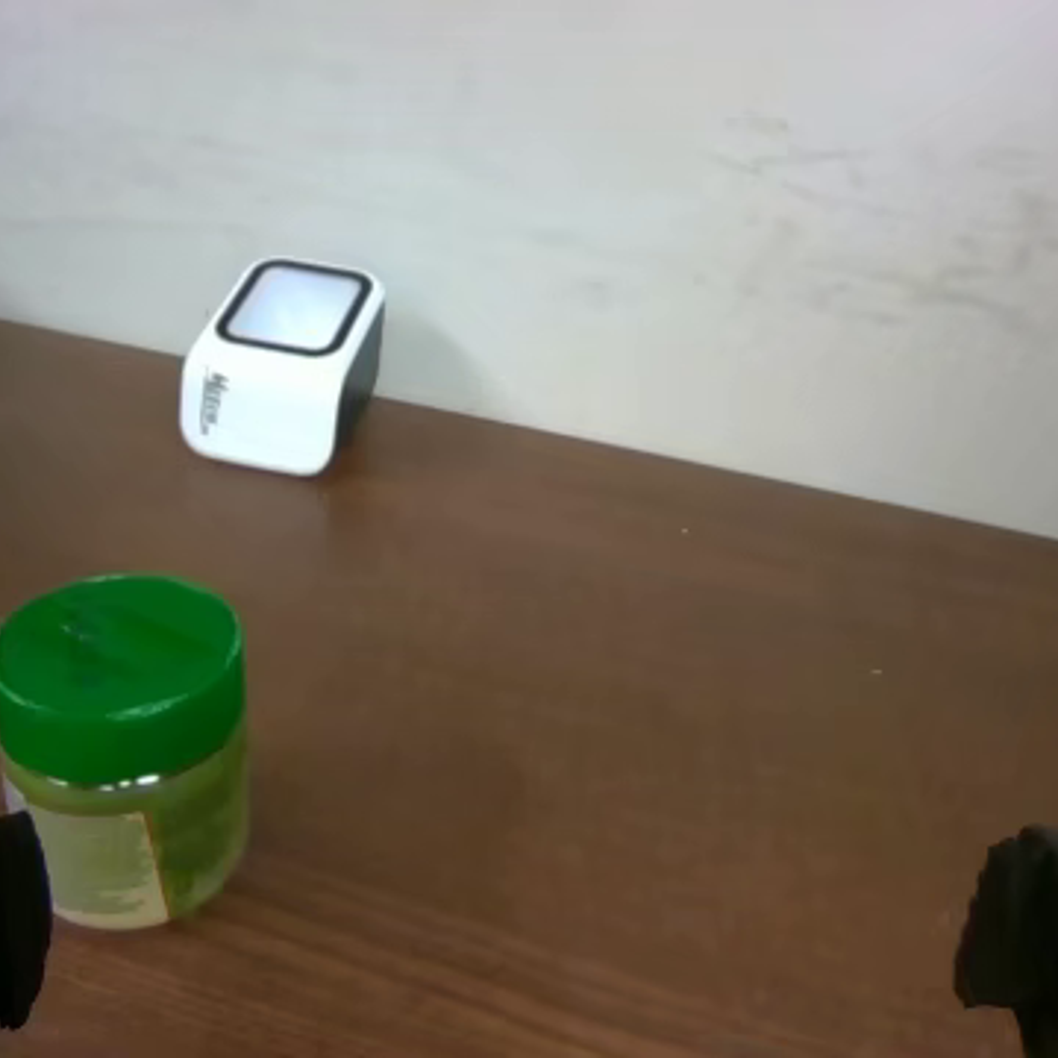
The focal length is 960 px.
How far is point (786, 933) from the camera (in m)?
0.31
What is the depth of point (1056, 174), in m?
0.50
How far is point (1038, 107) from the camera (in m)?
0.49
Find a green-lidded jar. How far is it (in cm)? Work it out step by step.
Position in the image: (116, 656)
Opposite edges: (113, 577), (124, 926)
Size in pixels = sqrt((124 - 113)**2 + (926 - 577)**2) = 349 px
Physical size ~ 10.0 cm
Distance from the camera = focal length * physical size / size in pixels = 960 * 10.0 / 349 = 27.5 cm
